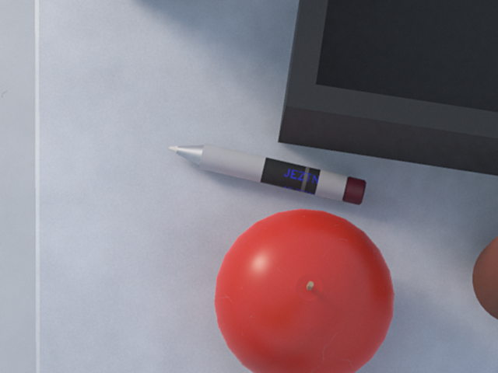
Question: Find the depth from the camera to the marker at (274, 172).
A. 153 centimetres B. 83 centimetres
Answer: B

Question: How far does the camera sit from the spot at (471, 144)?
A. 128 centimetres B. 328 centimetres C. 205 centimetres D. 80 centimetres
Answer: D

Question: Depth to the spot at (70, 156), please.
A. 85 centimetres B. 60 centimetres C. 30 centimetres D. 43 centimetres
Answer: A

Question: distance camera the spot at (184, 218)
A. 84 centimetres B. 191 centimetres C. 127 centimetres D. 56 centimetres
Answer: A

